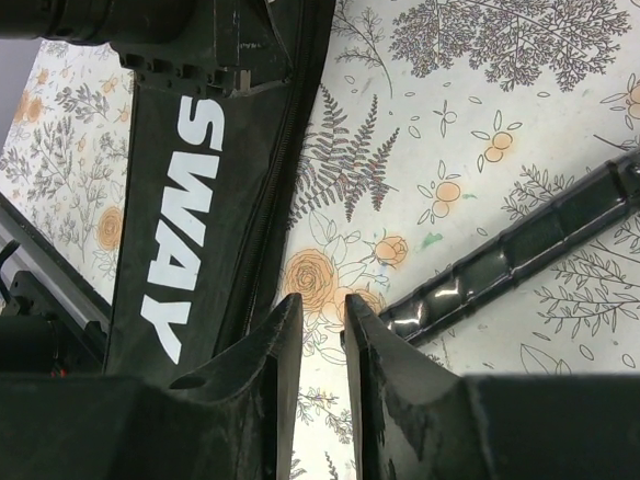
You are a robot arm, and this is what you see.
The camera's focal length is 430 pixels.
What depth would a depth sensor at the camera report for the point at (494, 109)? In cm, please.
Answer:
Around 22.3 centimetres.
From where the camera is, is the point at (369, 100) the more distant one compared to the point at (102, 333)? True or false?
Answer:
False.
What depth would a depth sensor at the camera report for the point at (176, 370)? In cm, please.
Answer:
Around 30.0 centimetres.
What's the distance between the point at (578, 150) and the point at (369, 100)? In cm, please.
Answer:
Around 11.9 centimetres.
